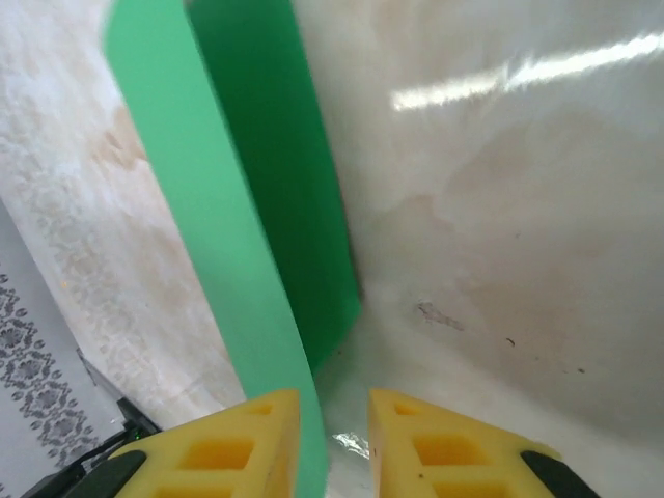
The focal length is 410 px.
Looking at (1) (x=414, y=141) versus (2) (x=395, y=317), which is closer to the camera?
(1) (x=414, y=141)

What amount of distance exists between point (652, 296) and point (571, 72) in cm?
3.9

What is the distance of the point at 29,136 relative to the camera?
0.981 feet

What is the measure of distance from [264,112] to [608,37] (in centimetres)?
6.8

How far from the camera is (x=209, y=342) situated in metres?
0.218

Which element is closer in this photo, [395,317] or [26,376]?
[395,317]

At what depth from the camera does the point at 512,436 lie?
6.7cm

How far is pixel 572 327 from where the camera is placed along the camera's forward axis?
0.079m

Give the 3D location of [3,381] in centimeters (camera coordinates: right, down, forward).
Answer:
(-49.1, 19.1, 60.3)

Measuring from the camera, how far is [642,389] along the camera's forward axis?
0.243 ft

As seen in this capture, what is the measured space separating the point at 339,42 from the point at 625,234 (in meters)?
0.067

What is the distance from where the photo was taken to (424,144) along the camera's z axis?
0.084m

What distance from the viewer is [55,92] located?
222 millimetres

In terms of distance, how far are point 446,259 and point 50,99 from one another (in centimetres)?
25.2

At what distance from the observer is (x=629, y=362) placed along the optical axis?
74mm

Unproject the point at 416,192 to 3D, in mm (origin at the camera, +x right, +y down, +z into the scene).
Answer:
(19, -14, 90)

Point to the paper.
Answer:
(249, 208)

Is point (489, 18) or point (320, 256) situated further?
point (320, 256)
